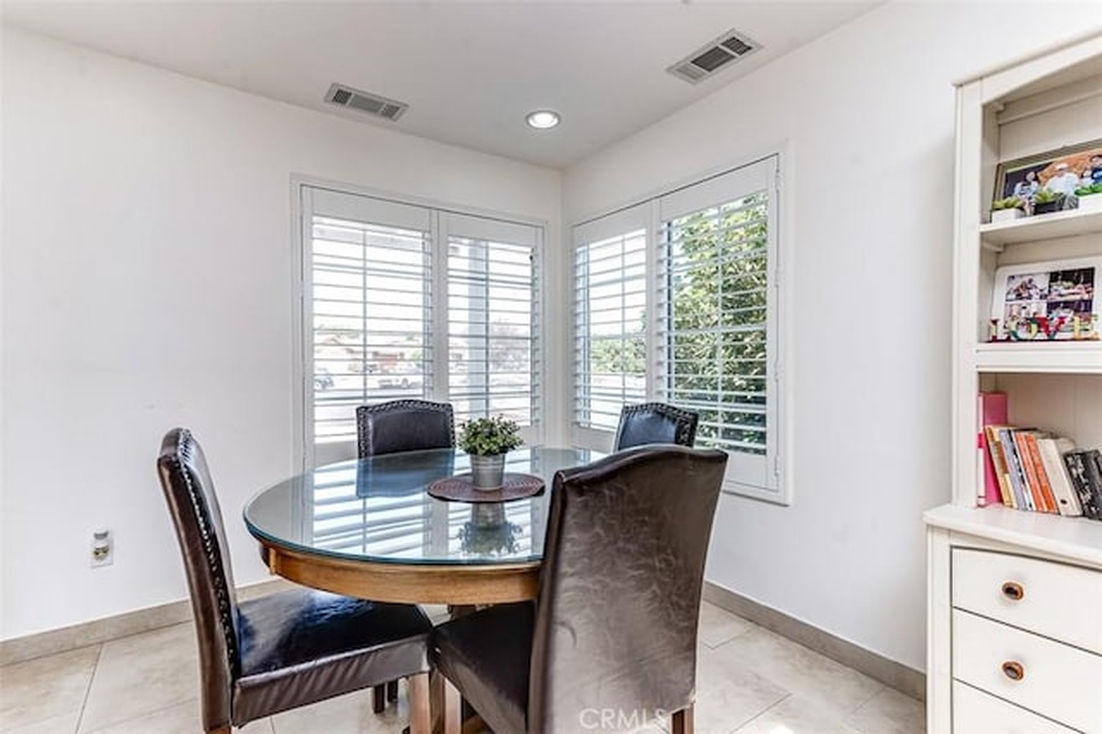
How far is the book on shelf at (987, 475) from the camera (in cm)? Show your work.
Opposite edges: (992, 390), (991, 504)
Actual span ≈ 34.7 cm
Span in pixels = √((992 − 991)² + (504 − 390)²) = 114 px
Focal length ≈ 540 px
Distance from the camera = focal length × actual span / span in pixels = 540 × 34.7 / 114 = 164.4 cm
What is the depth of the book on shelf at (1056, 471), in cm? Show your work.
Opposite edges: (1054, 437), (1065, 516)
Actual span ≈ 22.9 cm
Span in pixels = √((1065 − 1054)² + (516 − 437)²) = 80 px
Distance from the camera = focal length × actual span / span in pixels = 540 × 22.9 / 80 = 154.6 cm
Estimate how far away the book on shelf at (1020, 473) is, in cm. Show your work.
Opposite edges: (1011, 427), (1024, 509)
Actual span ≈ 24.7 cm
Span in pixels = √((1024 − 1011)² + (509 − 427)²) = 83 px
Distance from the camera = focal length × actual span / span in pixels = 540 × 24.7 / 83 = 160.7 cm
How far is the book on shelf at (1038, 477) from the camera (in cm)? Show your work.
Opposite edges: (1026, 430), (1044, 512)
Actual span ≈ 24.7 cm
Span in pixels = √((1044 − 1026)² + (512 − 430)²) = 84 px
Distance from the camera = focal length × actual span / span in pixels = 540 × 24.7 / 84 = 158.8 cm
